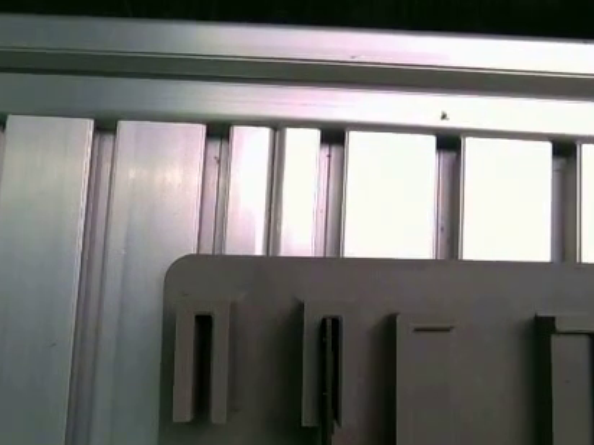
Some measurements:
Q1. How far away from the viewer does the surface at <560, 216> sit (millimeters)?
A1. It's roughly 199 mm from the lens.

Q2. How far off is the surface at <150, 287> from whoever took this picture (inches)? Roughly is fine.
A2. It's about 7 in away.

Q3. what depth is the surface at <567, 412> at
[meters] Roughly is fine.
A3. About 0.17 m.

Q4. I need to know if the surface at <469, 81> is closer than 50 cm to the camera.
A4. Yes.

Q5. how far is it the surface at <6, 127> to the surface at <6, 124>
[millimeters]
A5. Roughly 2 mm in a straight line.

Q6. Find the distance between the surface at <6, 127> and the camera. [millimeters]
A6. 189 mm from the camera.

